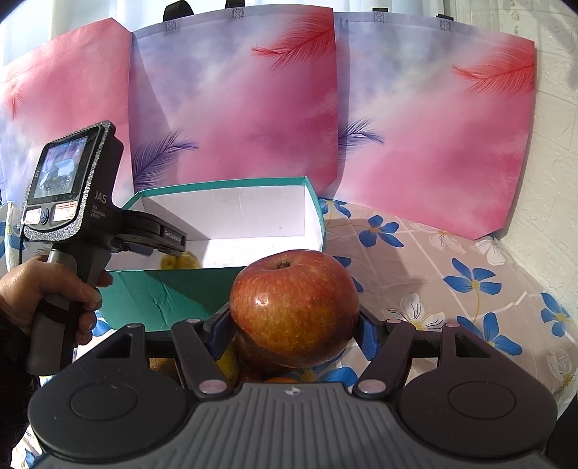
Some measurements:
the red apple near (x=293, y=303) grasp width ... 53 millimeters
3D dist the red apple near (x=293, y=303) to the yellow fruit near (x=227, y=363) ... 167 millimeters
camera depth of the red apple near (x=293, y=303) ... 99 millimeters
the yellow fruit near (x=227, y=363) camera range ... 227 millimeters
